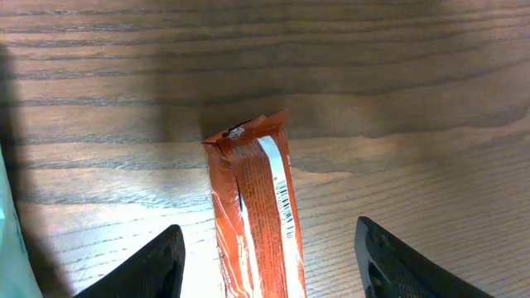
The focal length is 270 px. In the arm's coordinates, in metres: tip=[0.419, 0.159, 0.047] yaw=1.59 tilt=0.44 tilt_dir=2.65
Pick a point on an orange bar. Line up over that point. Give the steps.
Orange bar: at (249, 223)
Where the gripper would land: (248, 221)
Gap right in the picture ≈ 0.000 m
Gap up in the picture ≈ -0.001 m
Picture right, in the arm's axes = (cos(yaw), sin(yaw)) = (cos(1.59), sin(1.59)) = (-0.019, 1.000)
Picture up, in the arm's axes = (-sin(yaw), cos(yaw)) = (-1.000, -0.019)
Move = gap right * picture right + gap up * picture up = 0.000 * (-0.019, 1.000) + (-0.001) * (-1.000, -0.019) = (0.001, 0.000) m
Target = tip + move = (0.419, 0.159) + (0.001, 0.000) = (0.420, 0.159) m
Length of the move = sqrt(0.001^2 + 0.000^2) = 0.001 m
Already lined up (within 0.02 m)? 0.001 < 0.02, so yes
